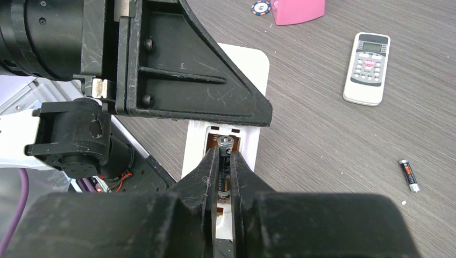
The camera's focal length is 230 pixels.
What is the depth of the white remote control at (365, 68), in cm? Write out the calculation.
Real size ≈ 5.3 cm
Opposite edges: (350, 66), (385, 71)
Apparent size = √((385 − 350)² + (71 − 66)²) = 35 px
Depth = focal length × real size ÷ apparent size = 230 × 5.3 ÷ 35 = 34.8 cm
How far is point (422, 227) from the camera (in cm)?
28.7
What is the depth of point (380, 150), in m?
0.330
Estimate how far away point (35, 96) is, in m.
0.489
